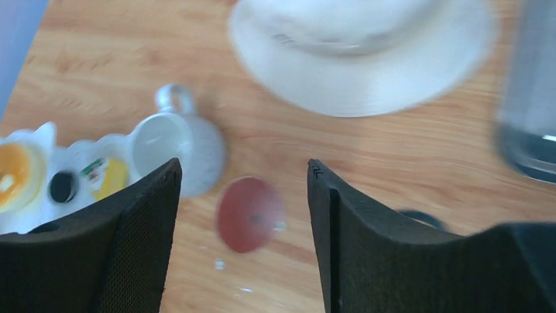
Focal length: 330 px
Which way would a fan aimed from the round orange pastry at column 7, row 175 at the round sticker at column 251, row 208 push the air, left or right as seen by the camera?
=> right
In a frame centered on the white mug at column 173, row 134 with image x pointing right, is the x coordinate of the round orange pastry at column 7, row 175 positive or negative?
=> negative
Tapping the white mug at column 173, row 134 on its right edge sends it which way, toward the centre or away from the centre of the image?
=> away from the centre
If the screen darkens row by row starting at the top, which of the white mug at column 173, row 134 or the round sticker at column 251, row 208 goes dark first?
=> the white mug
